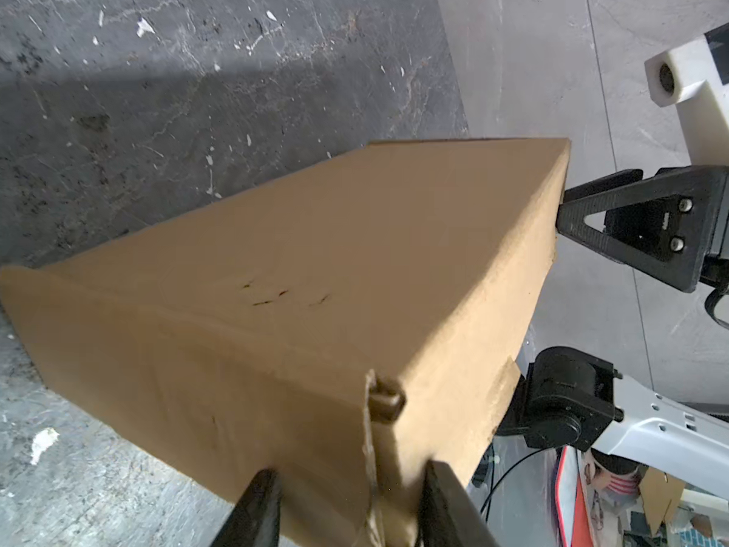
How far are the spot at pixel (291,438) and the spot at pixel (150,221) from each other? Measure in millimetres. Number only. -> 166
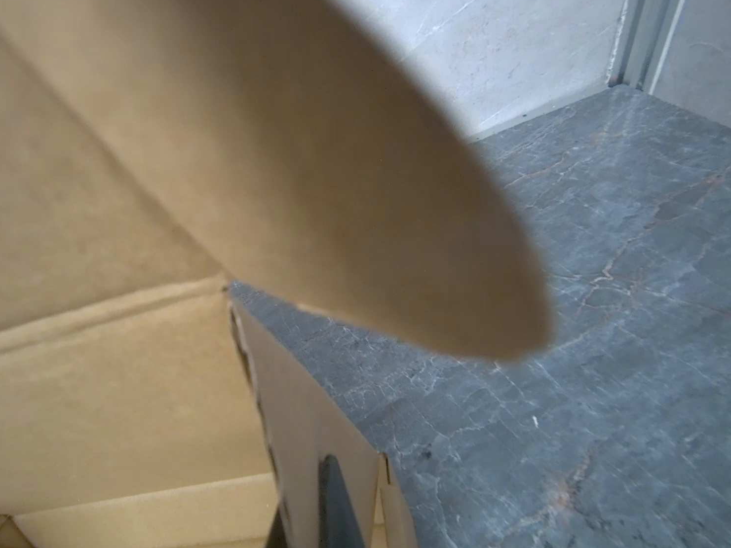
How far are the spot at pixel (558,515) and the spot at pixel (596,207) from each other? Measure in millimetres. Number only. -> 233
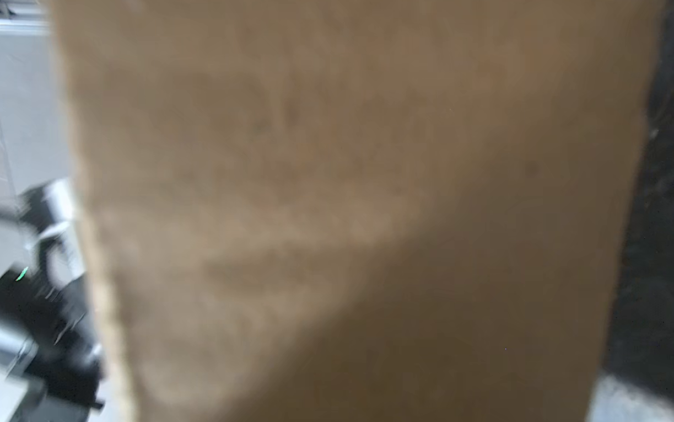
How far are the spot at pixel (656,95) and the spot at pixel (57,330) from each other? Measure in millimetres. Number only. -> 433
